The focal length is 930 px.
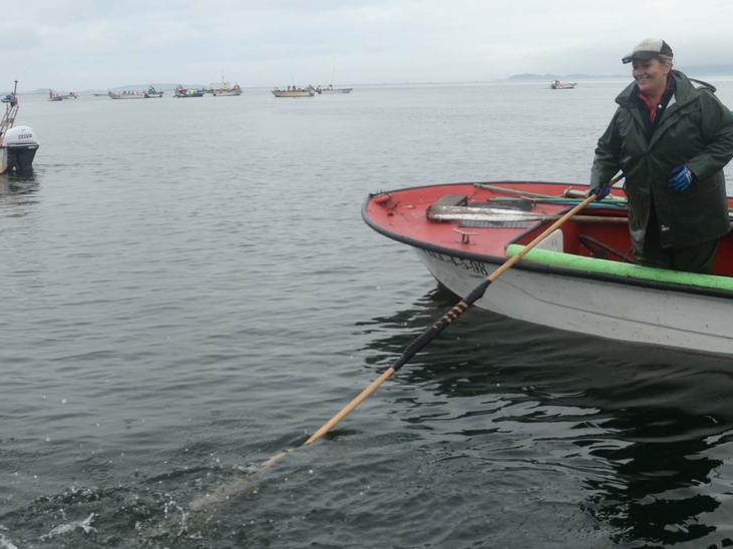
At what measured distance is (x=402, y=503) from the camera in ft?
18.5

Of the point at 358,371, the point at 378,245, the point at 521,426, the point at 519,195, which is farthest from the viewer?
the point at 378,245

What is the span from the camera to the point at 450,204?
1054 centimetres

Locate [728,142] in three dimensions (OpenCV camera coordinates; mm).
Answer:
(2495, -908, 6384)

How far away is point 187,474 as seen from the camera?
241 inches

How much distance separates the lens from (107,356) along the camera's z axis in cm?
869

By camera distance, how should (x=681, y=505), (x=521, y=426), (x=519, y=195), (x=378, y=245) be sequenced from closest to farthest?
(x=681, y=505) < (x=521, y=426) < (x=519, y=195) < (x=378, y=245)

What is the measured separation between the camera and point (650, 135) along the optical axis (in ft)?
21.7

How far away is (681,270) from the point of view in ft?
23.8

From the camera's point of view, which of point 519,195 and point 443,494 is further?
point 519,195

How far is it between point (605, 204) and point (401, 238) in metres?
2.03

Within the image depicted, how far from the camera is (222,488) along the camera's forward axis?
590 cm

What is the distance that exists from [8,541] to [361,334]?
4.58 m

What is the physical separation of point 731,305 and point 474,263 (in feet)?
7.75

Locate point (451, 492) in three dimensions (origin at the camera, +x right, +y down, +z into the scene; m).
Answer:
(0.53, 1.36, 5.78)

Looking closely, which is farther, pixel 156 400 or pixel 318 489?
pixel 156 400

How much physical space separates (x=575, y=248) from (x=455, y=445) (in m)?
3.45

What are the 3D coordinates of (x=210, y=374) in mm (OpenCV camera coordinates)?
(-1370, 875, 8174)

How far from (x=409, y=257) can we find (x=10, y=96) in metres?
16.6

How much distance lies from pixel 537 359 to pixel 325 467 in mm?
2772

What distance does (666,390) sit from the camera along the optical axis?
7.40 m

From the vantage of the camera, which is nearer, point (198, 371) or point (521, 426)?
point (521, 426)

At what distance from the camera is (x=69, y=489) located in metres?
5.95
